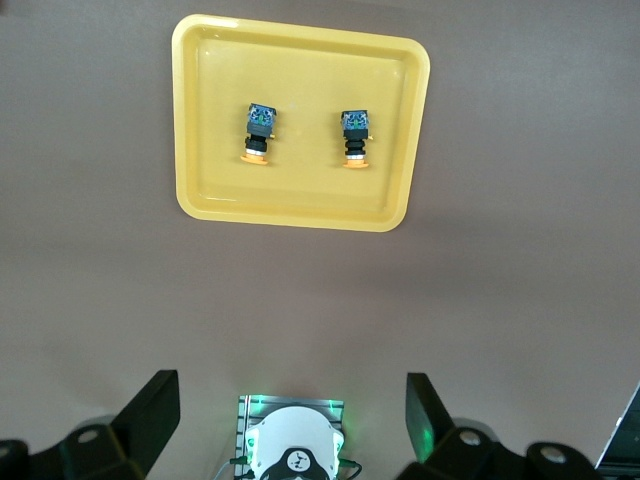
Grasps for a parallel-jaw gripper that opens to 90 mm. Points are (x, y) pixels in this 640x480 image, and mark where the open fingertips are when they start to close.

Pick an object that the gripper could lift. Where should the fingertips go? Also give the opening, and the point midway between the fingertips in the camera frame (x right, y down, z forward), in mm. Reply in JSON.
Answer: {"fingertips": [[240, 130], [281, 137]], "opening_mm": 58, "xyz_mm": [-86, -150, 541]}

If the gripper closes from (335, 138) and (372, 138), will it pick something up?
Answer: Yes

